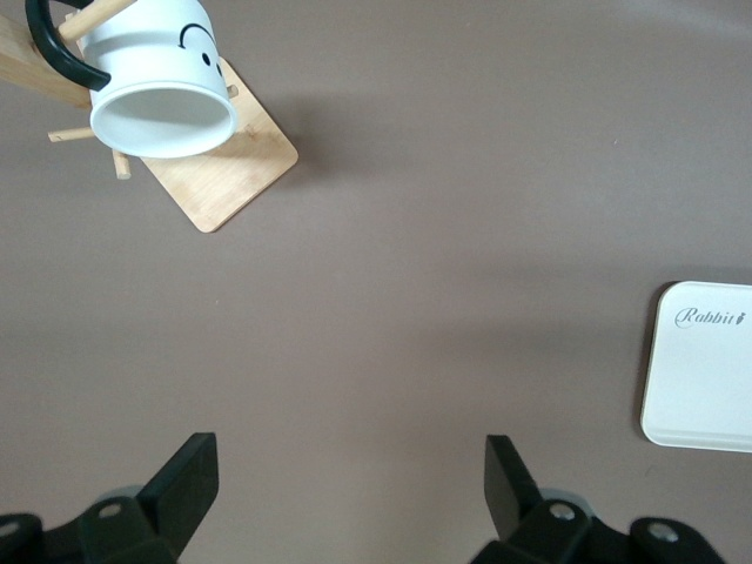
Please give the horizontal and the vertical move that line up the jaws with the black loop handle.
Approximately 17.4 centimetres left and 19.2 centimetres up.
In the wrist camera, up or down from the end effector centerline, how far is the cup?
Around 18.2 centimetres up, I think.
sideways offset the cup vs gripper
About 12.8 centimetres left.
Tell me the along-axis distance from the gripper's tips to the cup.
12.2 centimetres ahead.
